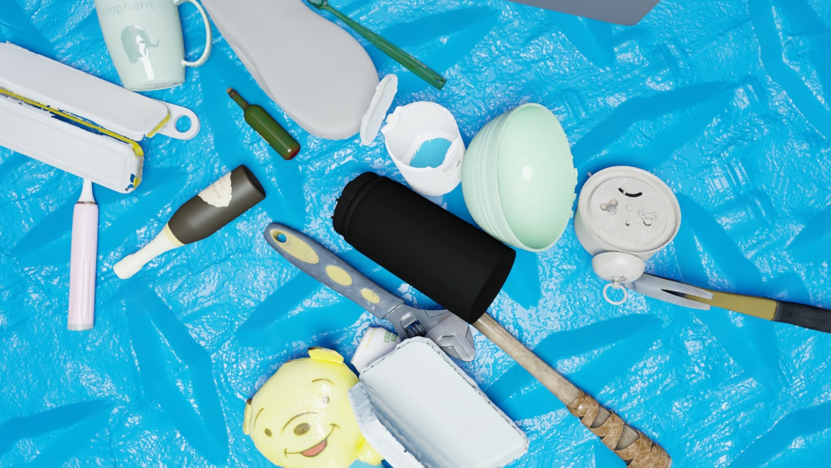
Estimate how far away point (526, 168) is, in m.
0.589
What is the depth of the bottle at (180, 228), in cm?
66.4
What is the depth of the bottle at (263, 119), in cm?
67.4
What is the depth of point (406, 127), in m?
0.562
